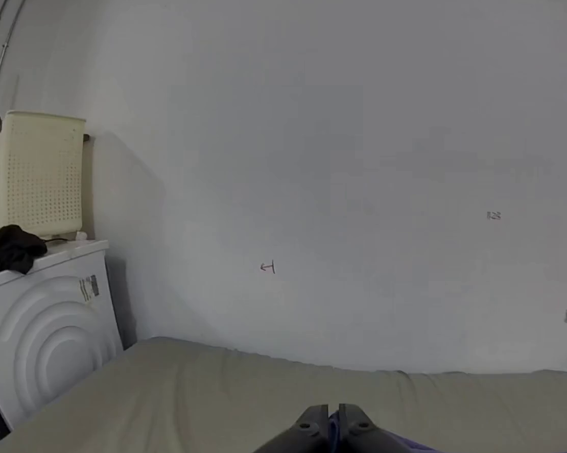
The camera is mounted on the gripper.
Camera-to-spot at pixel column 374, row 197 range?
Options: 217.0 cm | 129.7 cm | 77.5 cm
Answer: 77.5 cm
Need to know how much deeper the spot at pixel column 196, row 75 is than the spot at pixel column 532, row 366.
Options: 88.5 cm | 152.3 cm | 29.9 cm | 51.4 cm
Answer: 29.9 cm
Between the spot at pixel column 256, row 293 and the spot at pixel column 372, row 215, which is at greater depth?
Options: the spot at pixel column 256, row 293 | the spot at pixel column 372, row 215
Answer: the spot at pixel column 256, row 293
